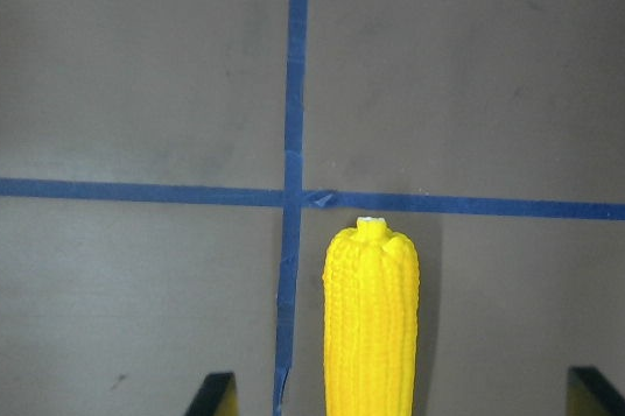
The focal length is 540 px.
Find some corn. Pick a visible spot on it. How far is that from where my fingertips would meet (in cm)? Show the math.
Where the fingertips would meet: at (398, 383), depth: about 16.0 cm
Corn: at (370, 276), depth: about 26.4 cm
Forward = object depth - fingertip depth = 26.4 - 16.0 = 10.4 cm
Right of the fingertips: about -0.6 cm
Down from the fingertips: about -1.5 cm
Straight-line distance = sqrt(forward^2 + right^2 + down^2) = sqrt(10.4^2 + (-0.6)^2 + (-1.5)^2) = 10.5 cm
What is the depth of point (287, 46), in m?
0.289
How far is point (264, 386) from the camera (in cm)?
31.7
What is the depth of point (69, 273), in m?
0.299
